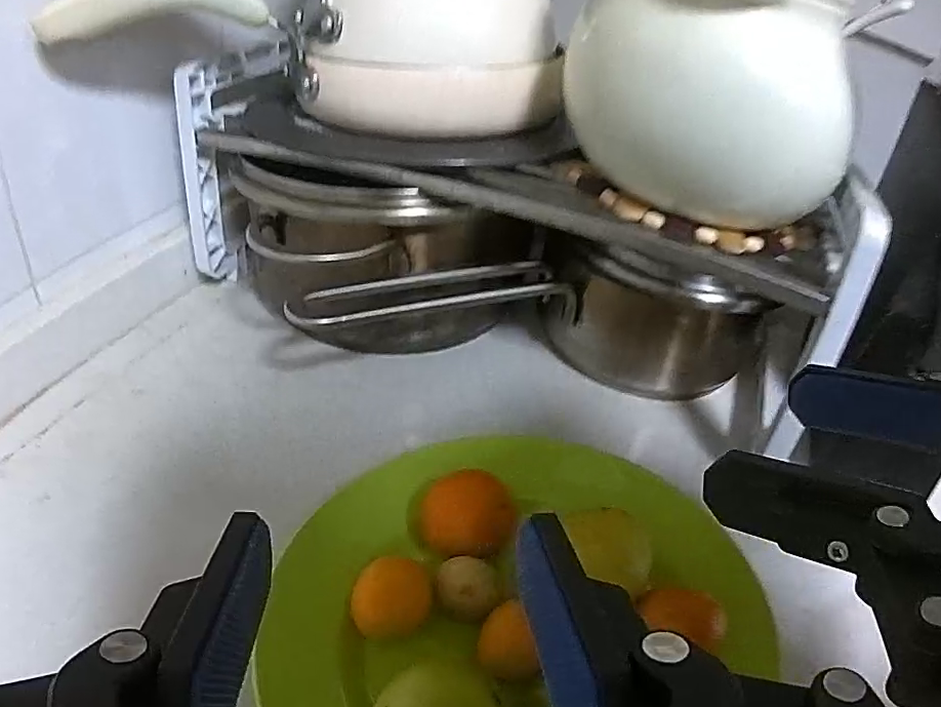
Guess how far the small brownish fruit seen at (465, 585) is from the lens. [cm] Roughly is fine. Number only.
24
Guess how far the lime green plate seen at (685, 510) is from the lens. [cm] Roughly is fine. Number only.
28
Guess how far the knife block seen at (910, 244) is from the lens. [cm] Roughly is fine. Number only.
23
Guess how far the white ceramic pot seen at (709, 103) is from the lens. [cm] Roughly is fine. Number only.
22
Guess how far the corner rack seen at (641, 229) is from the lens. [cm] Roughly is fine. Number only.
27
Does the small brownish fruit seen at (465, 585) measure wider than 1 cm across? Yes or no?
yes
